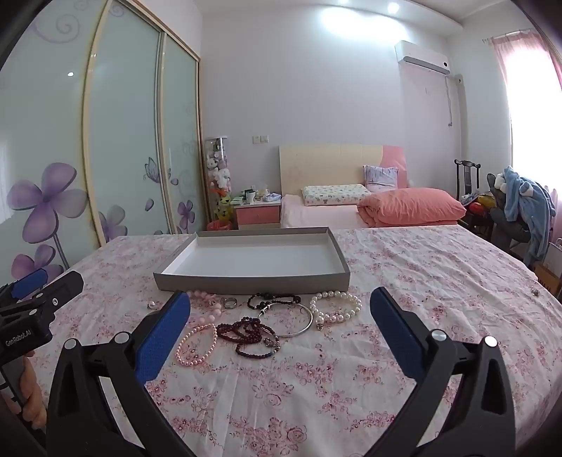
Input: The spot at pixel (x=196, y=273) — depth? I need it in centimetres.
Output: 38.5
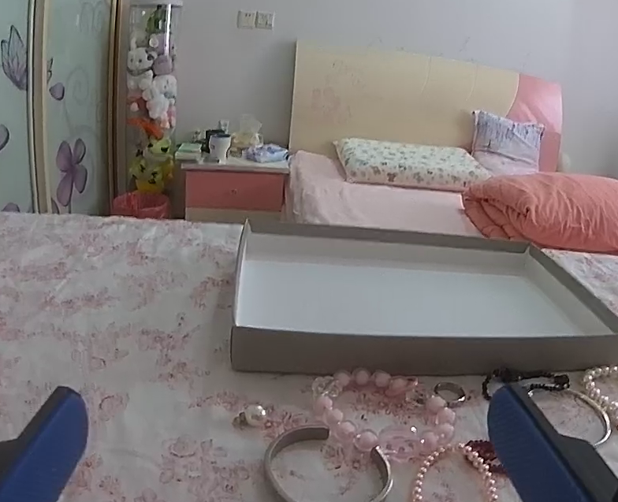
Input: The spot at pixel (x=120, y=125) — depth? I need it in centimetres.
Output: 223.7
